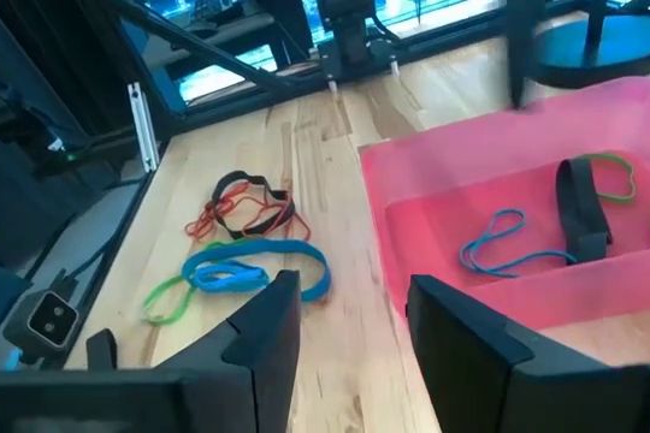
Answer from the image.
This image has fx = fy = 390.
The distance from the gripper fingertips to the black strap located at [580, 211] is what? Roughly is fine.
Answer: The fingertips are 27 cm from the black strap located at [580, 211].
Sideways, where's the bin located at [507, 181] compared to the fingertips? Roughly is fine.
Answer: 17 cm right to line up with the bin located at [507, 181].
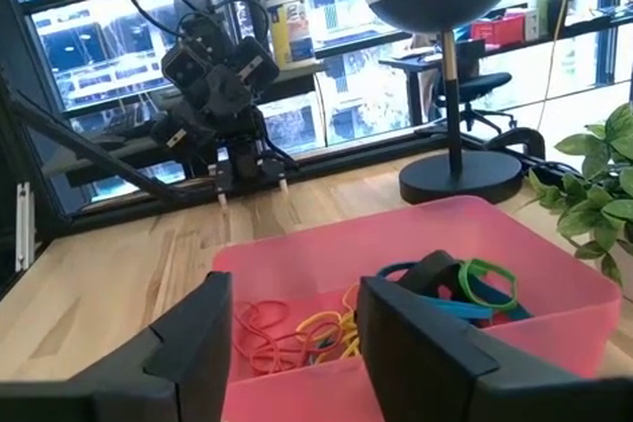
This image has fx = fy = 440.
The distance from the gripper fingertips to the small black block located at [431, 271] is what? Roughly is fine.
Answer: The fingertips are 28 cm from the small black block located at [431, 271].
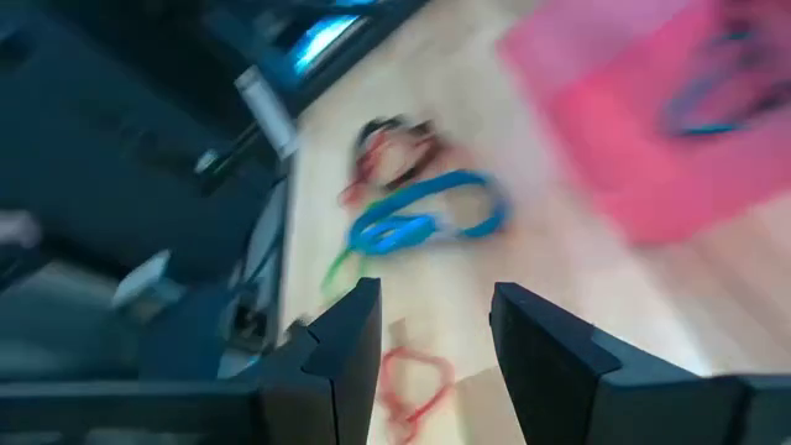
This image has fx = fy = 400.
The distance from the gripper fingertips to the bin located at [618, 136] is what? Roughly is fine.
Answer: The fingertips are 22 cm from the bin located at [618, 136].
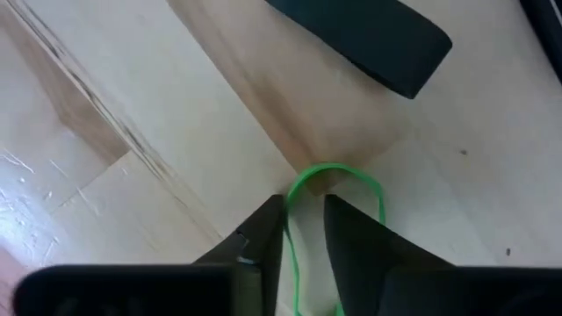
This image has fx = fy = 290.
The distance from the gripper fingertips to the small black block located at [369, 35] is what? Roughly is fine.
Answer: The fingertips are 6 cm from the small black block located at [369, 35].
